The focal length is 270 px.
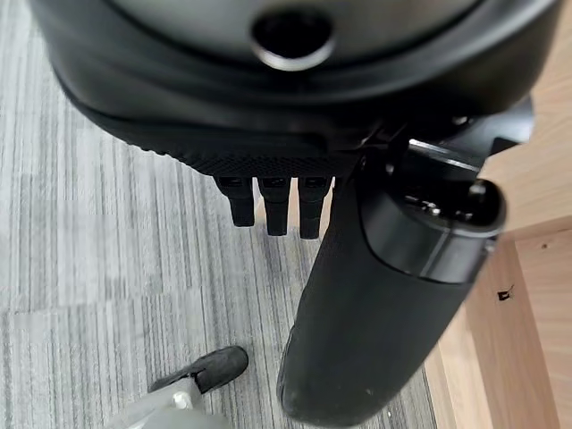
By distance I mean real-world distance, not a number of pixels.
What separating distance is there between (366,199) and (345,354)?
4.2 centimetres

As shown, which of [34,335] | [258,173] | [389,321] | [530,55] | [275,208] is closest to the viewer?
[530,55]

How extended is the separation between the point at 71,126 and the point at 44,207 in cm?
19.0

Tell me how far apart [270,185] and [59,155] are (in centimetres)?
69.0

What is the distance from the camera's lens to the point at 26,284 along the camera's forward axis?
52.0cm

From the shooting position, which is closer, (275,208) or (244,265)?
(275,208)

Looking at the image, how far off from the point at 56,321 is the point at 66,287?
0.064m

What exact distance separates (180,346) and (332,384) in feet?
1.937

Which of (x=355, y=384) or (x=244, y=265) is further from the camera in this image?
(x=244, y=265)

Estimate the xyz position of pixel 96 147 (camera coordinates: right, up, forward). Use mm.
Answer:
(-452, 171, 611)

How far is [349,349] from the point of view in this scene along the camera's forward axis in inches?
2.82

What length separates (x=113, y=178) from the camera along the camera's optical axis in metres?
0.606

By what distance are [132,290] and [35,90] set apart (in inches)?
19.75

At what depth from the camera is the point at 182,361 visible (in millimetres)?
565

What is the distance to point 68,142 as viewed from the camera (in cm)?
59.9

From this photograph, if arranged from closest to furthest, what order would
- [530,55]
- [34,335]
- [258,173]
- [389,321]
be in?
[530,55] < [389,321] < [258,173] < [34,335]

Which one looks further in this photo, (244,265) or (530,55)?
(244,265)

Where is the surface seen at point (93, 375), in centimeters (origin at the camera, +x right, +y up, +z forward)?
(-39.1, -28.8, 51.9)

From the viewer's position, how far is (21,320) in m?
0.505

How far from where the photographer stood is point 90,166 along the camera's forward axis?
60.0 centimetres

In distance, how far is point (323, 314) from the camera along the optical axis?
7.4 centimetres

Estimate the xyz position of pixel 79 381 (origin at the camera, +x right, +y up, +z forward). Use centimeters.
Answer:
(-41.2, -29.4, 51.1)

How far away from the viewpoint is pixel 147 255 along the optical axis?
0.590m
